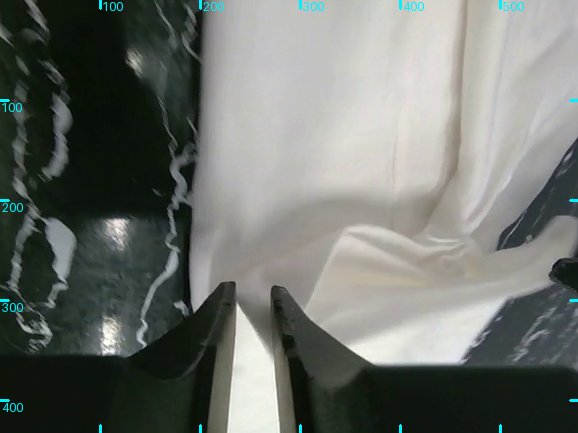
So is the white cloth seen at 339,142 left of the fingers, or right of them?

right

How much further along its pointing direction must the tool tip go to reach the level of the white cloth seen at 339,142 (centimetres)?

5.9

